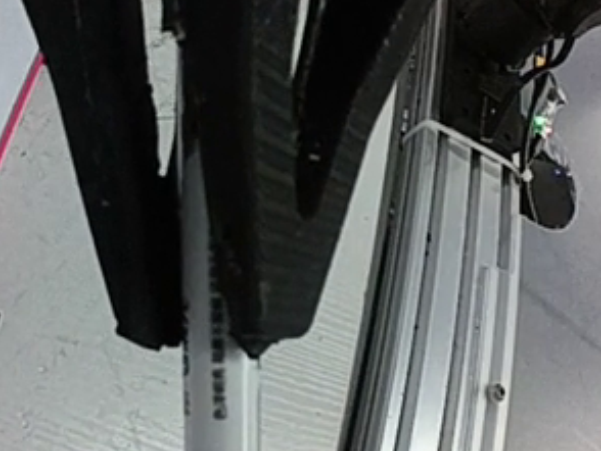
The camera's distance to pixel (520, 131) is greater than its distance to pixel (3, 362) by 21.6 cm.
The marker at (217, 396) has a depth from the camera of 8.4 cm.
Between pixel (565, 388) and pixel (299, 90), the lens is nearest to pixel (299, 90).
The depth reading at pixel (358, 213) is 42.7 cm.
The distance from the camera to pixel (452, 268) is 43.0 cm.
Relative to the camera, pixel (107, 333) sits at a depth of 32.1 cm.
